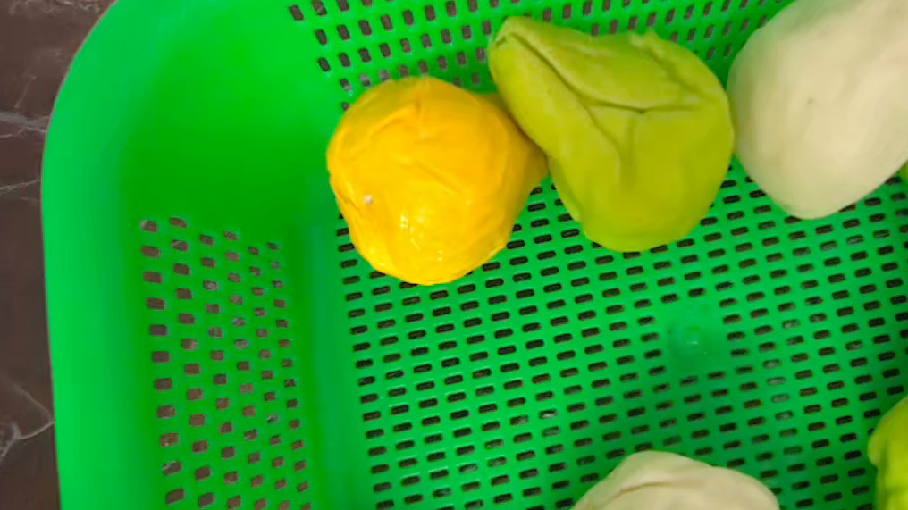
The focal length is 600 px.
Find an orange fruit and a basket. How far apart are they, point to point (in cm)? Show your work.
Orange fruit: at (434, 163), depth ≈ 19.1 cm
Basket: at (315, 421), depth ≈ 23.2 cm
Offset across the image ≈ 10.1 cm
Depth offset = 23.2 - 19.1 = 4.1 cm
Straight-line distance = √(offset across the image² + depth offset²) = √(10.1² + 4.1²) = 10.9 cm
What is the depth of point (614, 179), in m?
0.20
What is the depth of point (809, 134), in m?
0.20
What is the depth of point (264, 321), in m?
0.22
